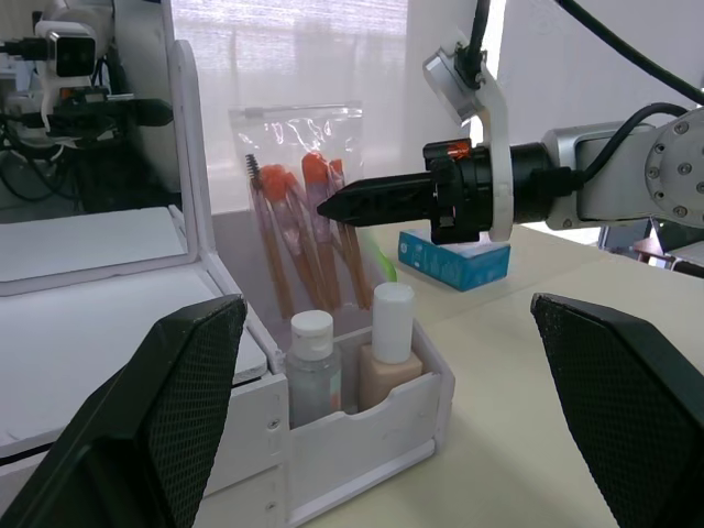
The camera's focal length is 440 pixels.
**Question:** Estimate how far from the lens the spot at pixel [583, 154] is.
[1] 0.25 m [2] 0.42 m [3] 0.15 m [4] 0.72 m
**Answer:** 1

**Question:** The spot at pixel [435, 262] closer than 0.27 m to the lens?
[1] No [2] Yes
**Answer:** 1

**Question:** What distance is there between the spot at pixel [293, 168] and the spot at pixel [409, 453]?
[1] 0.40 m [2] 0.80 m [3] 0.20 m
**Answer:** 3

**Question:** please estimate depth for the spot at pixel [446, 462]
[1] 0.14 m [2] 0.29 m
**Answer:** 2

